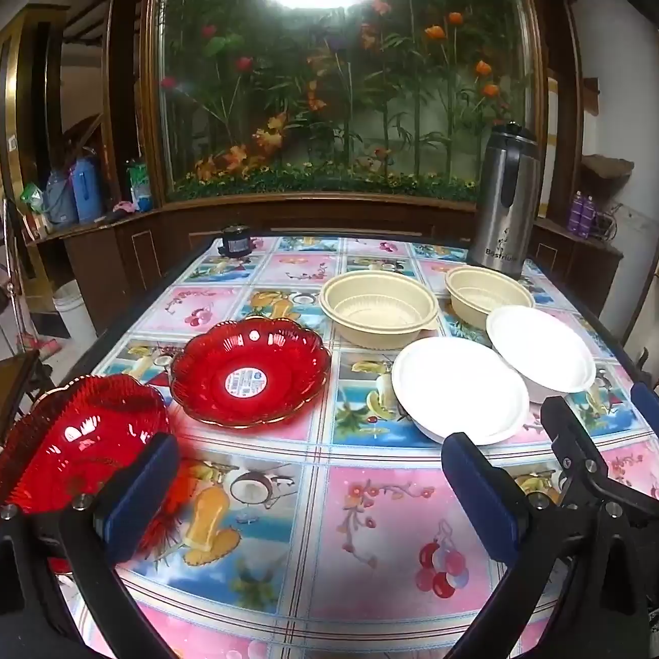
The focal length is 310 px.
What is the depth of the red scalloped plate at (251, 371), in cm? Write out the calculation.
Physical size ≈ 16.0 cm
Edge pixels: (170, 387), (329, 355)
Size in pixels = √((329 - 170)² + (387 - 355)²) = 162 px
Distance = focal length × physical size / size in pixels = 310 × 16.0 / 162 = 30.6 cm
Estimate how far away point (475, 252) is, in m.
0.530
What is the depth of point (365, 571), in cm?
17.8
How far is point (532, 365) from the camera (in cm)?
32.6
